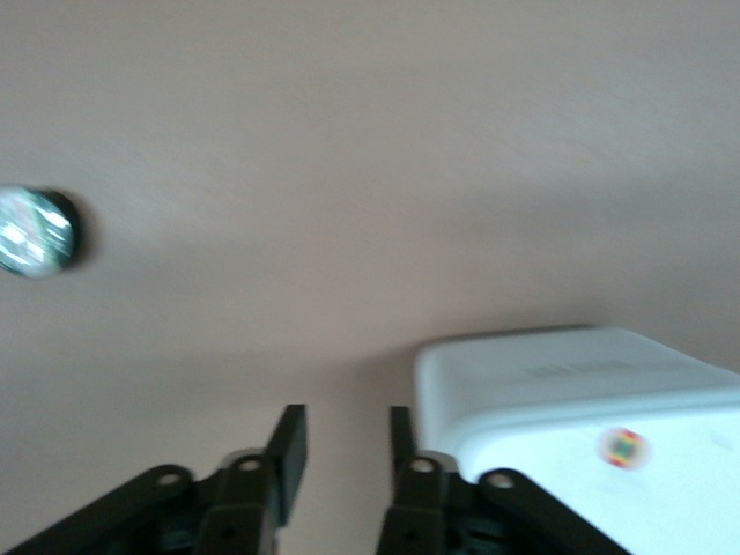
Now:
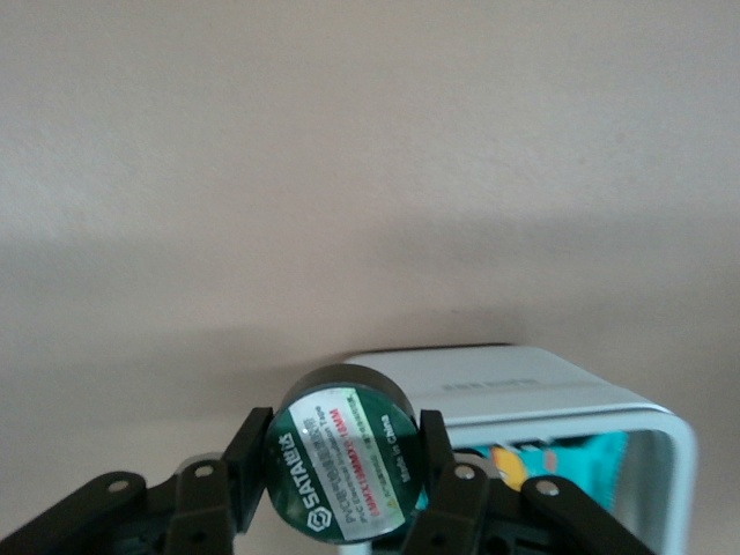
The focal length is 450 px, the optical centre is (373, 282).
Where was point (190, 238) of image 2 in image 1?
[274, 239]
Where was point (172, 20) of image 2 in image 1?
[247, 36]
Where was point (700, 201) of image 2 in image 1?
out of view
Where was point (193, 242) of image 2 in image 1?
[278, 242]
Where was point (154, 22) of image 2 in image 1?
[231, 41]
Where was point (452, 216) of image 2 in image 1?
[525, 200]
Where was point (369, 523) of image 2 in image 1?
hidden
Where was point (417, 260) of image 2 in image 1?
[492, 246]
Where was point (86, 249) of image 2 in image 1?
[185, 255]
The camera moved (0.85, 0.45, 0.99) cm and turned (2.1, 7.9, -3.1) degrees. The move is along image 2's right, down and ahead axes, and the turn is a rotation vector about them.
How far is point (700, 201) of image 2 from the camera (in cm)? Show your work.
In image 1: out of view, so can't triangulate
Estimated depth: about 30.8 cm
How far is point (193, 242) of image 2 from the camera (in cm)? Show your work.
In image 1: (278, 242)
Lens distortion: small
Without the rotation = (278, 242) rotated by (-2.1, -7.9, 3.1) degrees = (213, 250)
Shift in x = 213 - 193 = 20 px
Pixels from centre = 213 - 373 = -160 px
Depth = (focal length * move right - pixels from centre * move ahead) / shift = (450 * 0.85 - (-160) * 0.99) / 20 = (382.5 - (-158.4)) / 20 = 540.9 / 20 = 27.0 cm
